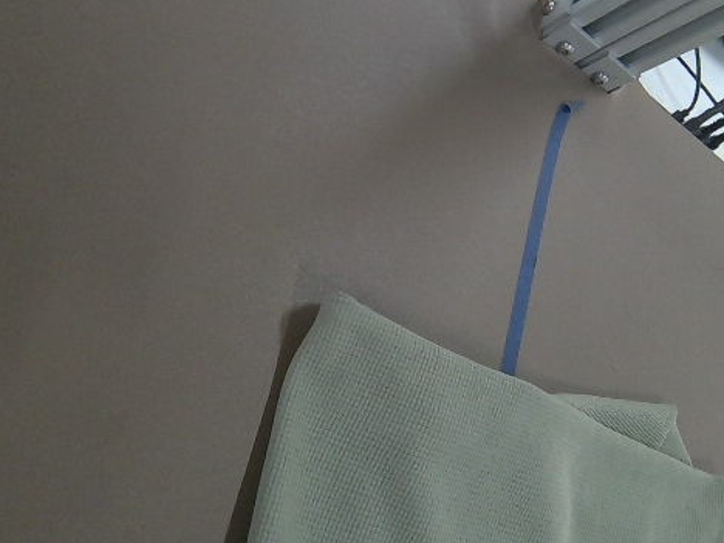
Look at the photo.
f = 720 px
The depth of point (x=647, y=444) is 41.1 centimeters.
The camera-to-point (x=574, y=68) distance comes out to 43.4 centimeters.
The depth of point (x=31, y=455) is 23.8 centimeters.
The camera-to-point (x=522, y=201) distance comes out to 39.3 centimeters.
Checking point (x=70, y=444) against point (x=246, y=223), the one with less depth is point (x=70, y=444).
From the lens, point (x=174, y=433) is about 26.6 centimeters away.
